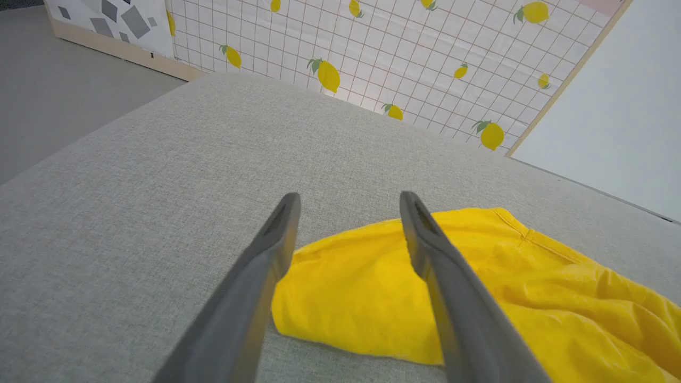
| the garment @ (373, 287) distance from viewpoint | 15.2 cm |
| camera proximity pixel (182, 138) vs the lemon-print partition @ (399, 59) | pixel (182, 138) |
| camera range to pixel (312, 154) | 26.8 cm |
| sensor-to-pixel (55, 28) distance | 96.1 cm |
| pixel (86, 355) depth estimate | 11.8 cm |
| distance from camera to pixel (603, 125) | 93.3 cm |
